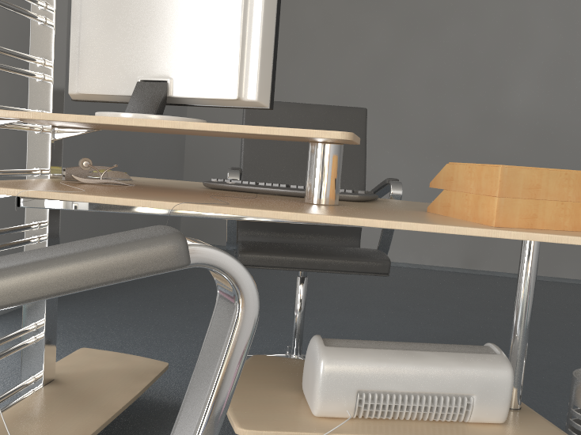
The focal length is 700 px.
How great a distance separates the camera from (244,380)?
171 cm

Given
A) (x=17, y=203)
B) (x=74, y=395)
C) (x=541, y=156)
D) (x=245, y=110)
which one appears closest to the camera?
(x=17, y=203)

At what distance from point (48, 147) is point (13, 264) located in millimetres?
1631

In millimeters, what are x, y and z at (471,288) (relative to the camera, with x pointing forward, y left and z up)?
(5042, -1284, -506)

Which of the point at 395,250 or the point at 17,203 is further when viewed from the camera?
the point at 395,250

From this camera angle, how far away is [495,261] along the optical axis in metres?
5.76

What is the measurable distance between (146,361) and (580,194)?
4.77ft

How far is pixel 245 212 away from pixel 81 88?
0.56 m

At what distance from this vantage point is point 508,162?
569 cm

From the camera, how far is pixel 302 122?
8.98 feet

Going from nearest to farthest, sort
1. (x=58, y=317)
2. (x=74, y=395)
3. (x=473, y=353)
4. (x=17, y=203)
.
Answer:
(x=17, y=203) → (x=473, y=353) → (x=74, y=395) → (x=58, y=317)

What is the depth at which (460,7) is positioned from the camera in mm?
5660

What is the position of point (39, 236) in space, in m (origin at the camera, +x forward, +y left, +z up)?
(1.92, 0.70, -0.05)

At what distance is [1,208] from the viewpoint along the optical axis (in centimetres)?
323

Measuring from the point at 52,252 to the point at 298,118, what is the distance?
7.85 feet

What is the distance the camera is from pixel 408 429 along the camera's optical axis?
1.48 meters

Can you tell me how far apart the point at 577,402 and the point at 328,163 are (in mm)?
809

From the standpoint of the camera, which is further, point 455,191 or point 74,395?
point 74,395

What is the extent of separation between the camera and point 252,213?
1347mm

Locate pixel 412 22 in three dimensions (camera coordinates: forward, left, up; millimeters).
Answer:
(5718, -971, 1553)

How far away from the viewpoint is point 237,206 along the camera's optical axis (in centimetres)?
137

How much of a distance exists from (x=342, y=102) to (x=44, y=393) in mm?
4339

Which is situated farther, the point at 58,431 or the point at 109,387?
the point at 109,387
